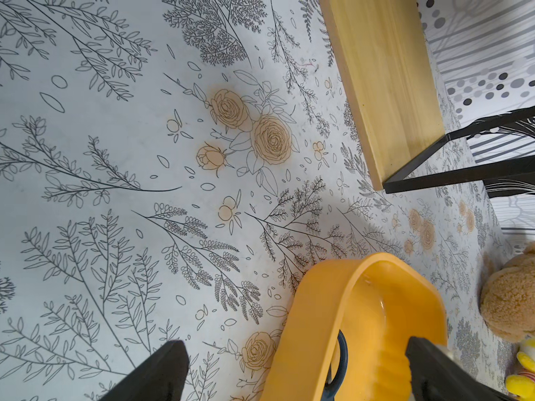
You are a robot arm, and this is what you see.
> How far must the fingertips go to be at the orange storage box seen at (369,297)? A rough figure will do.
8 in.
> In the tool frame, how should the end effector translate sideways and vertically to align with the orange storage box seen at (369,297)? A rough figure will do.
Right: 3 in and down: 4 in.
